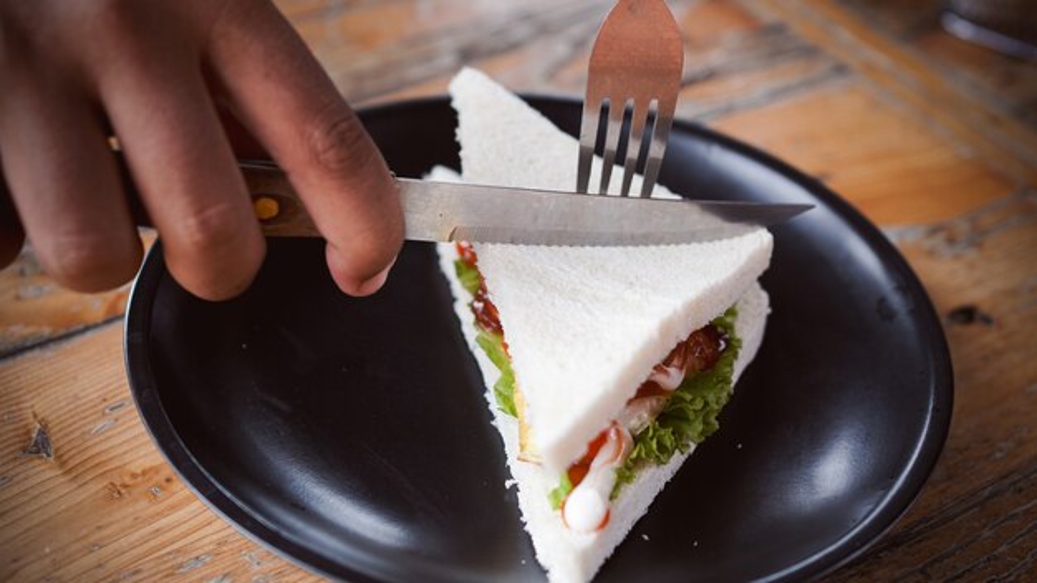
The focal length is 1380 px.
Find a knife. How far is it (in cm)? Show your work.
Position in the image: (527, 216)
Opposite edges: (254, 206), (810, 206)
Size in the image = 810 - 254 = 556 px
Actual size: about 13.6 cm
Depth = focal length * actual size / size in the image = 1380 * 13.6 / 556 = 33.8 cm
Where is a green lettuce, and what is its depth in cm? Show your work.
Position in the image: (686, 409)
Opposite edges: (613, 497), (741, 340)
Size in the image = sqrt((741 - 613)^2 + (497 - 340)^2) = 203 px
Actual size: about 5.1 cm
Depth = focal length * actual size / size in the image = 1380 * 5.1 / 203 = 34.7 cm
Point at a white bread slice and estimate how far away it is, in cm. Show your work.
Position in the image: (583, 289)
Opposite edges: (471, 70), (636, 388)
Size in the image = sqrt((636 - 471)^2 + (388 - 70)^2) = 358 px
Actual size: about 9.2 cm
Depth = focal length * actual size / size in the image = 1380 * 9.2 / 358 = 35.5 cm
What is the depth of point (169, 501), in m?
0.326
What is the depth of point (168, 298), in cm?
34.9
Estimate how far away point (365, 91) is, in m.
0.464
